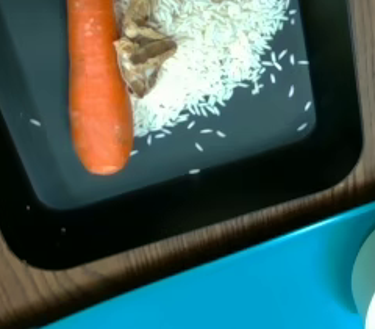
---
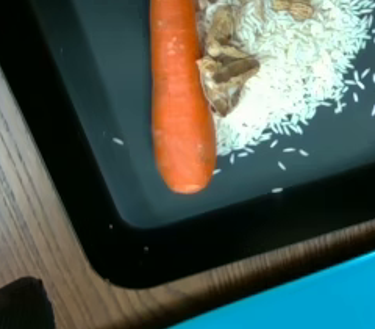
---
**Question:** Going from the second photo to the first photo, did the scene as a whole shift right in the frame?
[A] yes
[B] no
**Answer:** B

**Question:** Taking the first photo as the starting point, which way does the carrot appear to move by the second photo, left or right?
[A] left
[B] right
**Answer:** B

